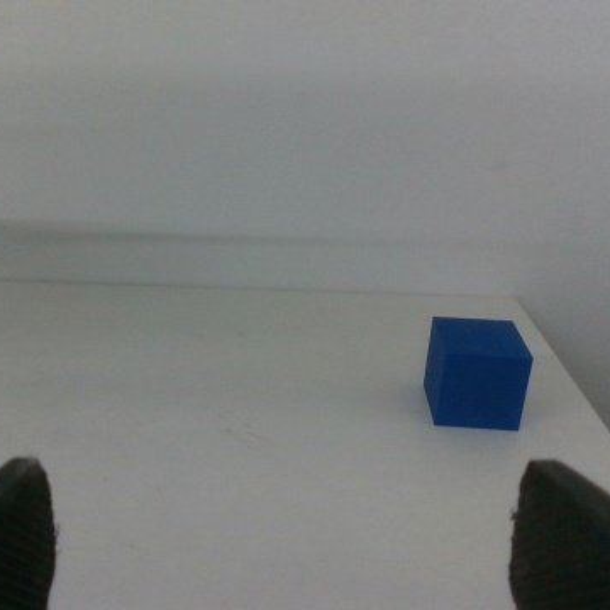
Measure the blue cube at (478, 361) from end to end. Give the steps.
Physical size ≈ 7.3 cm
Edges: (474, 428), (482, 318)
Size in the image = sqrt((482 - 474)^2 + (428 - 318)^2) = 110 px
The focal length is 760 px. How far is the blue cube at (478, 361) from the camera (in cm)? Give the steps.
Distance = focal length * physical size / size in the image = 760 * 7.3 / 110 = 50.4 cm
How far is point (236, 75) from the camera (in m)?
0.618
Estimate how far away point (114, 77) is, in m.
0.619
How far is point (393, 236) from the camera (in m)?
0.672
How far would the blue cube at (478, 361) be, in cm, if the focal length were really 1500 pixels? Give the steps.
Distance = focal length * physical size / size in the image = 1500 * 7.3 / 110 = 99.5 cm
